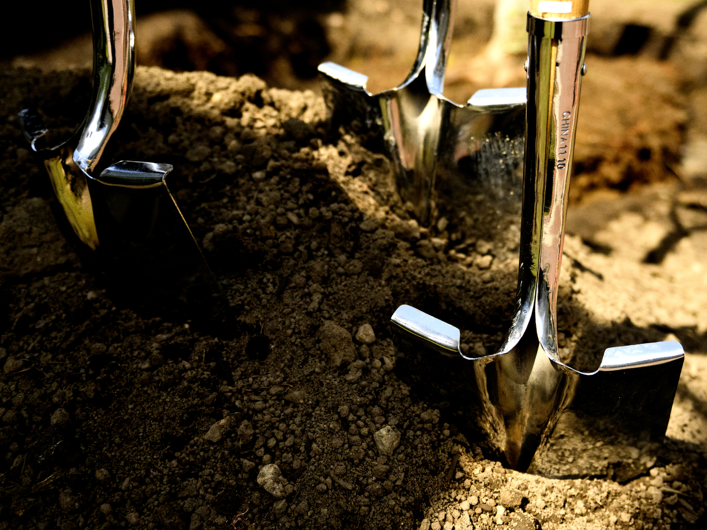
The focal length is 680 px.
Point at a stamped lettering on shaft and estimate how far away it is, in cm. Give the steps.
Position in the image: (563, 141)
Endpoints: (560, 168), (566, 112)
Apparent span = √((566 - 560)² + (168 - 112)²) = 56 px
Actual span ≈ 4.3 cm
Distance from the camera = focal length · actual span / apparent span = 680 · 4.3 / 56 = 52.2 cm
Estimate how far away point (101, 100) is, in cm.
62.2
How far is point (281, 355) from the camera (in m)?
0.611
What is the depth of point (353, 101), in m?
0.755
